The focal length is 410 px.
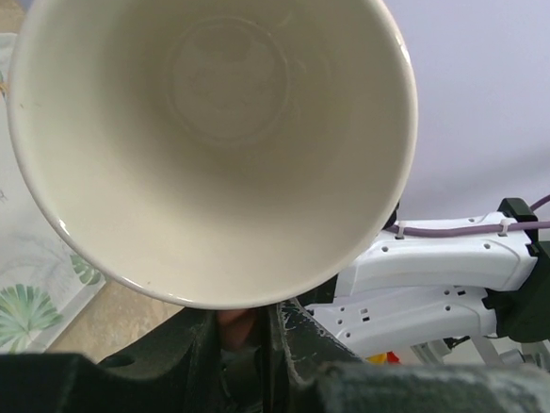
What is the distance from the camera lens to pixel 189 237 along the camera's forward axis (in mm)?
112

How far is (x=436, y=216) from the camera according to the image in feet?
2.49

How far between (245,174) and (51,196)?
60 mm

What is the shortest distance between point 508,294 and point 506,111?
1.293 ft

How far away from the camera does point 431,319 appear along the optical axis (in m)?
0.42

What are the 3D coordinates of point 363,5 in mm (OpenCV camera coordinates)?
(18, -42, 85)

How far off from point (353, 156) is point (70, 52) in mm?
74

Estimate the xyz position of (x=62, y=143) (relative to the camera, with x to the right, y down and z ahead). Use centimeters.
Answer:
(-5.1, -1.5, 9.6)

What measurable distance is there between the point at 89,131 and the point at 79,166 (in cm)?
1.1

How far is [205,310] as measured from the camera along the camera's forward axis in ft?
0.34

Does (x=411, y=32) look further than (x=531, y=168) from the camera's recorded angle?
No

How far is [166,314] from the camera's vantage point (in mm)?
514

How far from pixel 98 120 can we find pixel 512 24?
0.69m

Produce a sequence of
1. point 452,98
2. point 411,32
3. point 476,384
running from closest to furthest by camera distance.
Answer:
point 476,384
point 411,32
point 452,98

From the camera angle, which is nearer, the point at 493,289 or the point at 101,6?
the point at 101,6

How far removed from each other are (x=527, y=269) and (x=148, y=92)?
1.208ft

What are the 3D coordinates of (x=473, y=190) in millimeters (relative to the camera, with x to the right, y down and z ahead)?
(358, -28, 732)

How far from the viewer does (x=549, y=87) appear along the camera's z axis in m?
0.65

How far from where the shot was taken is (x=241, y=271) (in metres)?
0.10

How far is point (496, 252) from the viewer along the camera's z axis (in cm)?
35.7

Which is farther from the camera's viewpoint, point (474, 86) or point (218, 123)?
point (474, 86)

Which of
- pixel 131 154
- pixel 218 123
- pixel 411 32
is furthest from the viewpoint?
pixel 411 32

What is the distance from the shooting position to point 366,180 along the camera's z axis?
0.10 metres
